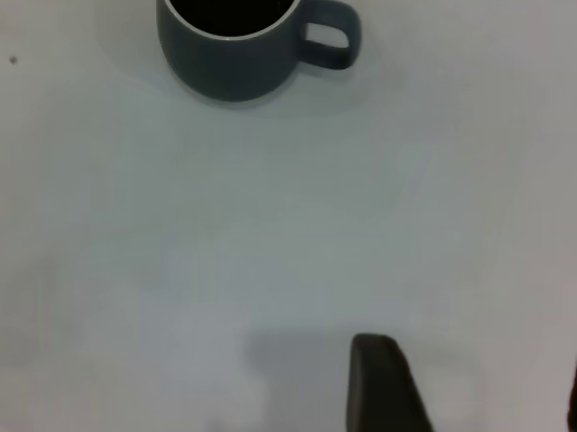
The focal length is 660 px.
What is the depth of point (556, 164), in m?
0.442
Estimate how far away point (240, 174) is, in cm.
43.8
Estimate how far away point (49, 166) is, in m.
0.438
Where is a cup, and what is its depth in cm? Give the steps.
Location: (223, 67)
Edge pixels: (157, 18), (358, 18)
Size in the image = 358 - 157 = 201 px
Real size ~ 12.3 cm
Depth = focal length * real size / size in the image = 660 * 12.3 / 201 = 40.4 cm
